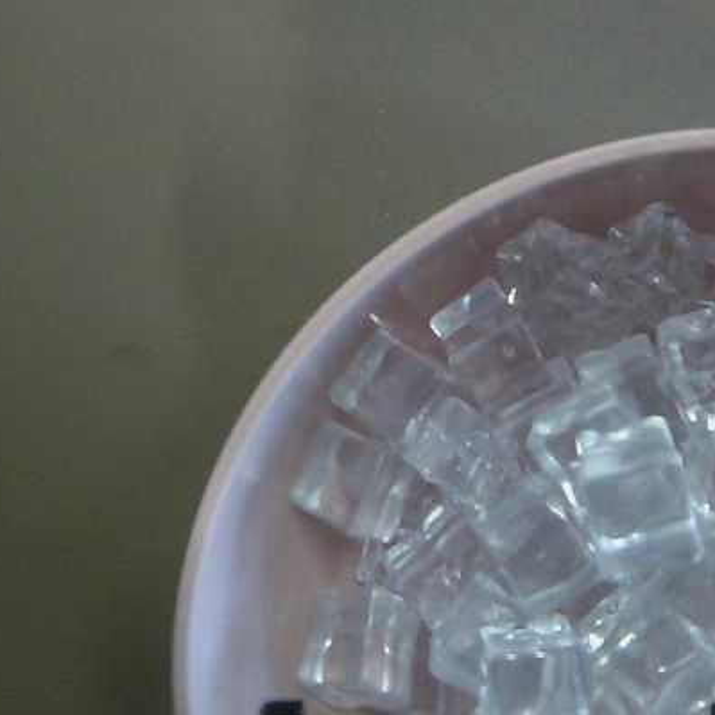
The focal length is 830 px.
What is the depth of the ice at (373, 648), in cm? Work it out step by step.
Actual size ~ 2.6 cm
Opposite edges: (308, 641), (412, 653)
Size in pixels = sqrt((412 - 308)**2 + (653 - 641)**2) = 105 px
Distance from the camera = focal length * actual size / size in pixels = 830 * 2.6 / 105 = 20.6 cm
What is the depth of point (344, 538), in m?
0.21
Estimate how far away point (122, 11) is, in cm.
23.7
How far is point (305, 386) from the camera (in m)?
0.17
